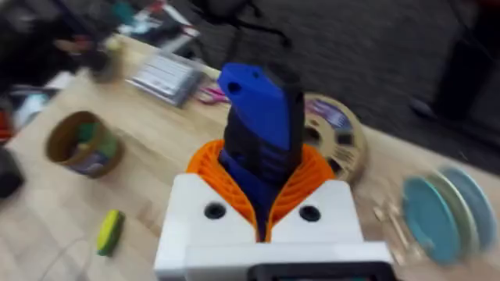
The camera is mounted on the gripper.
(1) How distant is the yellow vegetable seen at (x=109, y=232) from the blue screwdriver seen at (x=258, y=109)?
Solution: 55.1 centimeters
(2) Would the yellow vegetable seen at (x=109, y=232) go between two walls 6 centimeters apart?
Solution: yep
(3) Between the yellow vegetable seen at (x=109, y=232) and the blue screwdriver seen at (x=258, y=109), which is at greater depth?
Solution: the yellow vegetable
